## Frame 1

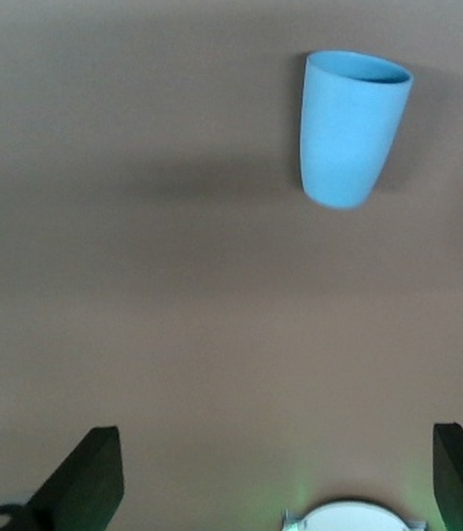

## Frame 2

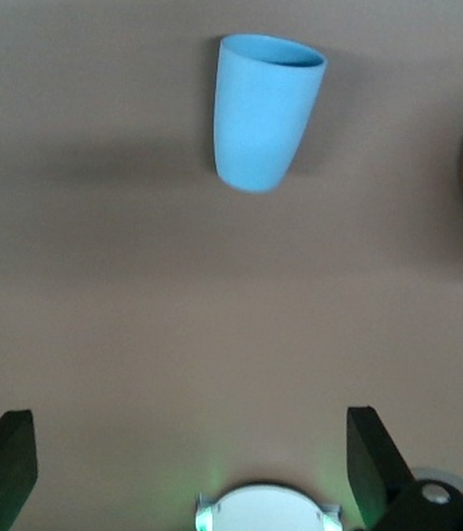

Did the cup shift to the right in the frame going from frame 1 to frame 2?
no
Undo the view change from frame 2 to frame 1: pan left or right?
right
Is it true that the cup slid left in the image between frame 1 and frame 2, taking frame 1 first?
yes
